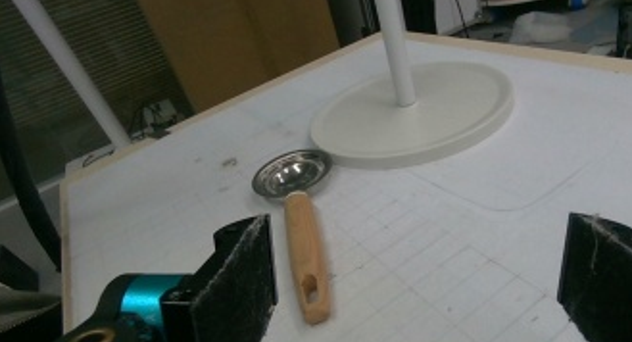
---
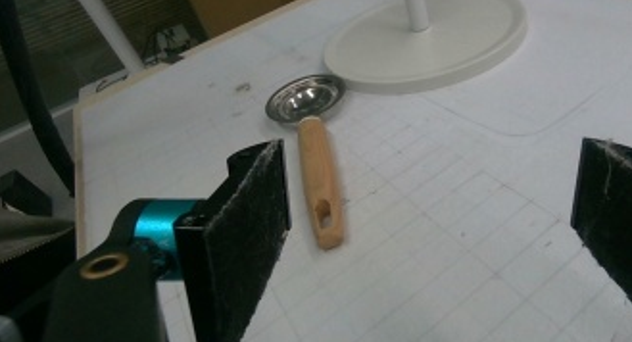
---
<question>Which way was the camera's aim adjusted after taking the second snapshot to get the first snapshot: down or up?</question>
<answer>Up</answer>
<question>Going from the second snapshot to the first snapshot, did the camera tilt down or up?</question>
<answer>Up</answer>
